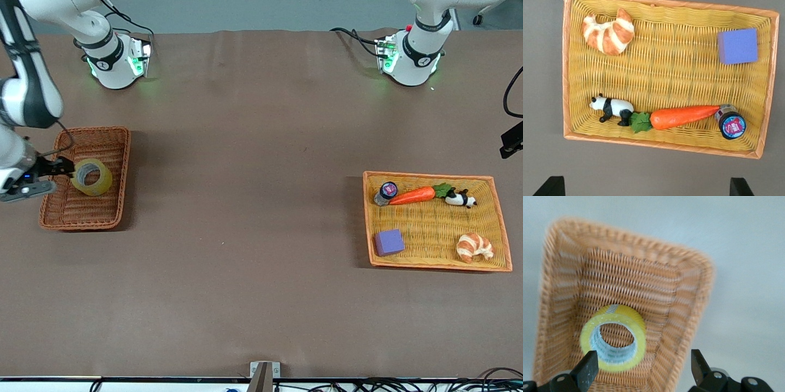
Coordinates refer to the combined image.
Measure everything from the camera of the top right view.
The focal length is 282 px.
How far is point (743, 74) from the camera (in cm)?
57.4
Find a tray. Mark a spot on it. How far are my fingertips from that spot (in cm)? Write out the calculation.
Where the fingertips would meet: pixel (647, 194), depth: about 16.4 cm
Tray: pixel (671, 71), depth: about 58.6 cm
Ahead = object depth - fingertip depth = 58.6 - 16.4 = 42.2 cm
Right of the fingertips: about 2.3 cm
Down from the fingertips: about -9.8 cm
Distance = sqrt(ahead^2 + right^2 + down^2) = sqrt(42.2^2 + 2.3^2 + (-9.8)^2) = 43.4 cm
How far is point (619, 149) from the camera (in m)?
0.619
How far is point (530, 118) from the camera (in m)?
0.613
